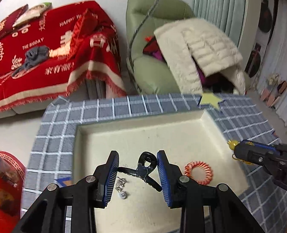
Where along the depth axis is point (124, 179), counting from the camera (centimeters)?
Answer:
It's 19.6 centimeters away.
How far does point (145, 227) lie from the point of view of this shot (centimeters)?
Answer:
It's 14.2 centimeters away.
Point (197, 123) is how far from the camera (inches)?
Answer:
It's roughly 11.9 inches from the lens.
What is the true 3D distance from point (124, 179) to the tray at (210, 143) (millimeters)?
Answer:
That's roughly 199 millimeters.
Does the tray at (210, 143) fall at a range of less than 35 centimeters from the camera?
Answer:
Yes.
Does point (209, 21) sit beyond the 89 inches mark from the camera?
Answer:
No.
